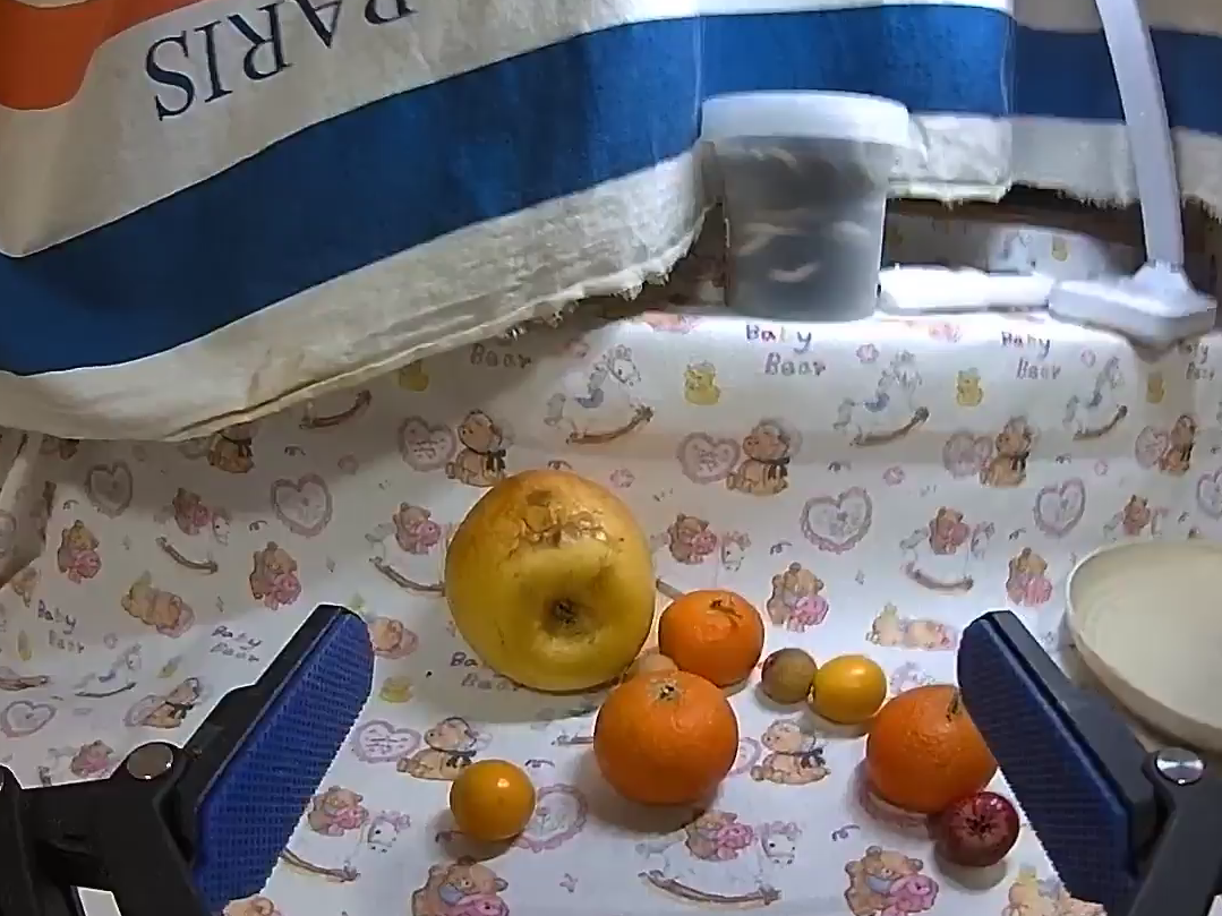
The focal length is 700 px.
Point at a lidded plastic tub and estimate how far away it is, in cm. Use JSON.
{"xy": [806, 199], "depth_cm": 30.5}
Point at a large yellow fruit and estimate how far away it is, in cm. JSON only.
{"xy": [552, 579], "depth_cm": 24.7}
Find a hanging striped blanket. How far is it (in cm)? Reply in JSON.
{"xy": [438, 109], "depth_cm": 25.0}
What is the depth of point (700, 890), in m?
0.177
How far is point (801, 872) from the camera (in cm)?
18.2
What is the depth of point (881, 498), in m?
0.329
